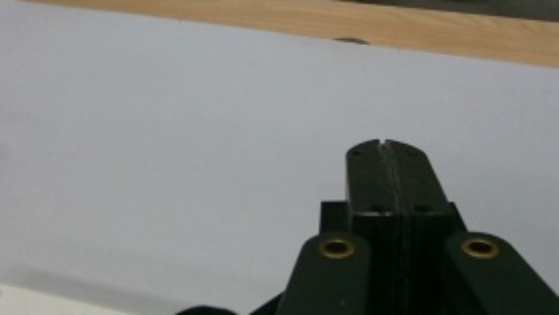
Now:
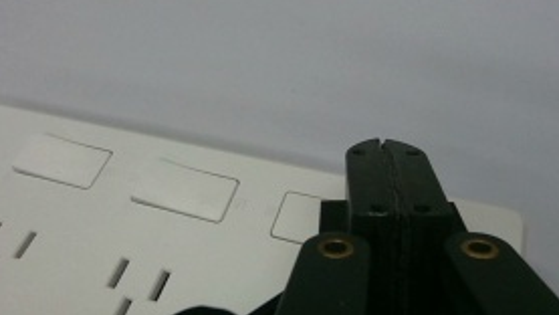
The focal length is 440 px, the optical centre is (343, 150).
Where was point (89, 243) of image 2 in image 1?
out of view
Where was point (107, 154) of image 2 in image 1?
out of view
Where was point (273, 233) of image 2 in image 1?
out of view
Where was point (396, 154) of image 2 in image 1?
on the gripper
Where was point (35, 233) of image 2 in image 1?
out of view
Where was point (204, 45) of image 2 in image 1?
[196, 216]
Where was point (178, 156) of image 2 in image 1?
out of view
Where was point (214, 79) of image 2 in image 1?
[203, 249]
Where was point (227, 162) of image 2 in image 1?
out of view
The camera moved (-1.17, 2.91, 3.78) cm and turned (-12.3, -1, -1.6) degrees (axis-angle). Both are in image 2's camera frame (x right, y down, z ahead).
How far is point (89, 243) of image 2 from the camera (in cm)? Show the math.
Match in image 1: out of view, so can't triangulate
Depth by eye ≈ 11.9 cm
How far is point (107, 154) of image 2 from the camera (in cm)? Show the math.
Match in image 1: out of view, so can't triangulate
Depth by eye ≈ 13.4 cm
